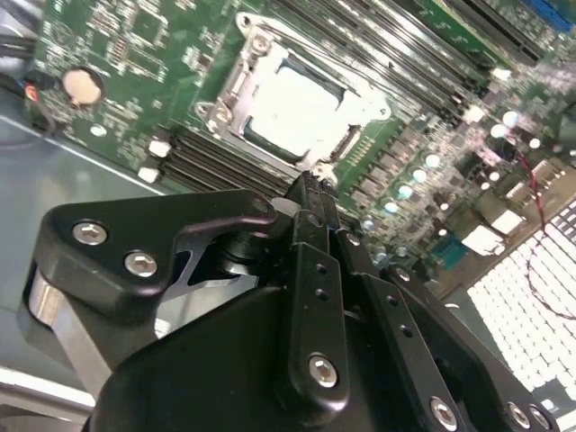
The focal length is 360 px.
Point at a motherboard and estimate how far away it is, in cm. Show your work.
Pixel: (427, 107)
Edge pixels: (67, 135), (558, 135)
Apparent span = 558 − 67 = 491 px
True span ≈ 31.1 cm
Distance = focal length × true span ÷ apparent span = 360 × 31.1 ÷ 491 = 22.8 cm
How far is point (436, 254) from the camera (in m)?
0.274
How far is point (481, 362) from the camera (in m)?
0.089
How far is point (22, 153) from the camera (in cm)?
20.2
